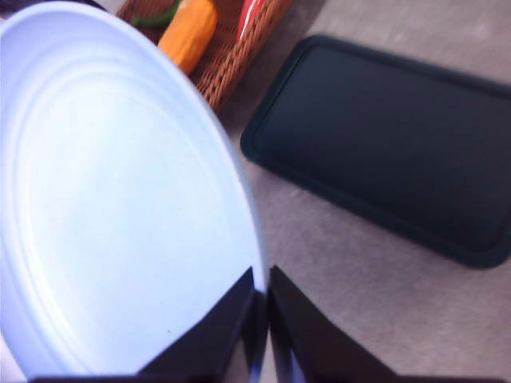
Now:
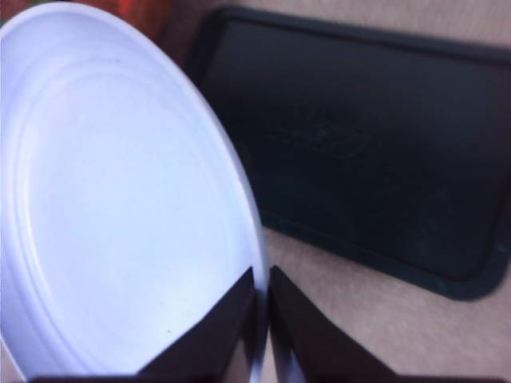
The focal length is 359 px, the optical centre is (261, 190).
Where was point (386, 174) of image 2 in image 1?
[428, 170]
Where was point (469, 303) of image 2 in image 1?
[481, 272]
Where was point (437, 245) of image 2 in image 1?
[461, 226]
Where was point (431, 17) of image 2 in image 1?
[478, 63]
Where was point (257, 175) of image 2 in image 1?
[324, 158]
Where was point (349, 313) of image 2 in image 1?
[383, 270]
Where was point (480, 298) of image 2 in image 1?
[490, 270]
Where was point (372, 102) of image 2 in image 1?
[424, 116]
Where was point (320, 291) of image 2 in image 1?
[362, 251]
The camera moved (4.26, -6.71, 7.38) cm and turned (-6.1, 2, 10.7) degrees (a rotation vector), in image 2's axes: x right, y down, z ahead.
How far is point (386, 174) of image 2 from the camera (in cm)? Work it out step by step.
Match in image 1: (428, 170)
Lens distortion: small
Corrected for the turn = (428, 170) rotated by (6.1, -2, -10.7) degrees = (405, 102)
Shift in y = 102 - 174 = -72 px
Pixels from centre = 102 - 190 = -88 px
Depth = (focal length × move down - pixels from centre × move ahead) / shift = (359 × (-6.71) - (-88) × 7.38) / (-72) = (-2408.89 - (-649.44)) / (-72) = -1759.45 / (-72) = 24.4 cm
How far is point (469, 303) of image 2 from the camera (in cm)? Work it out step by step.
Match in image 1: (481, 272)
Lens distortion: small
Corrected for the turn = (481, 272) rotated by (6.1, -2, -10.7) degrees = (469, 192)
Shift in y = 192 - 303 = -111 px
Pixels from centre = 192 - 190 = 2 px
Depth = (focal length × move down - pixels from centre × move ahead) / shift = (359 × (-6.71) - 2 × 7.38) / (-111) = (-2408.89 - 14.76) / (-111) = -2423.65 / (-111) = 21.8 cm
